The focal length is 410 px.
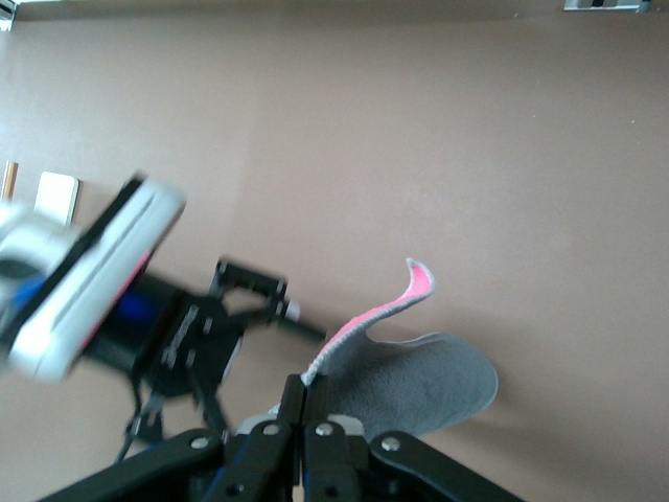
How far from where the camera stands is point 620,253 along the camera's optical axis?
1.365 ft

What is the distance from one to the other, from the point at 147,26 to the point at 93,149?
9.85 inches

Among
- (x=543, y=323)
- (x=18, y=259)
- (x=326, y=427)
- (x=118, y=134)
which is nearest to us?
(x=326, y=427)

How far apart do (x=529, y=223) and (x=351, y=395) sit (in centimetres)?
35.0

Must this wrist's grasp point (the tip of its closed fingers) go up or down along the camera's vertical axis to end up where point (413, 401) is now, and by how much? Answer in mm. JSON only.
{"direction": "down", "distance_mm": 22}

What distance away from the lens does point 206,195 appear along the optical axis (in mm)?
646

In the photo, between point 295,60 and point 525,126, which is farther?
point 295,60

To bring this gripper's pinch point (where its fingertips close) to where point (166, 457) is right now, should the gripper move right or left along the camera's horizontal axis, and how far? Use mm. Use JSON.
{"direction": "left", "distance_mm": 33}

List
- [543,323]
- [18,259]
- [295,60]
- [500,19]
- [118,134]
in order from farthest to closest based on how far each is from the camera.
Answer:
[118,134] → [295,60] → [500,19] → [543,323] → [18,259]

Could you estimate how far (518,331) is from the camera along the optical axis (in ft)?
1.471

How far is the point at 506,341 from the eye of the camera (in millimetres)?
453

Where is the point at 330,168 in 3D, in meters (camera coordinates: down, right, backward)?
(-0.116, -0.009, -0.561)

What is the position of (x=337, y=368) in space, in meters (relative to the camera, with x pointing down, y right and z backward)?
(0.051, 0.000, -0.178)

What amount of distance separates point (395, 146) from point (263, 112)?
222 millimetres

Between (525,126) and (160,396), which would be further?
(525,126)

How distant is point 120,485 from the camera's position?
0.304ft

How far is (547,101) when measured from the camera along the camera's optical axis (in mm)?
456

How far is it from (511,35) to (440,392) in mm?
440

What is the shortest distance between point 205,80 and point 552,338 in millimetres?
636

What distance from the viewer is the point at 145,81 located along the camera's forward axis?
72.7 cm

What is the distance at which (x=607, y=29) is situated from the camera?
43.8 centimetres

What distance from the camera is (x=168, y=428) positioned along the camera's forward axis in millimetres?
622

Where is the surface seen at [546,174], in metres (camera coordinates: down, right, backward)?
(-0.088, 0.234, -0.451)

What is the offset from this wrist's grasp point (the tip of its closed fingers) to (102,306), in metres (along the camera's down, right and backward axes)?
(-0.027, -0.132, -0.081)

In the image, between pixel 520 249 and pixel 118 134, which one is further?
pixel 118 134

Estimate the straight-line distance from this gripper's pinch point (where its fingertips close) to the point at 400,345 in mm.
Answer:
91

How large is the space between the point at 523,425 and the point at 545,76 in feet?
1.287
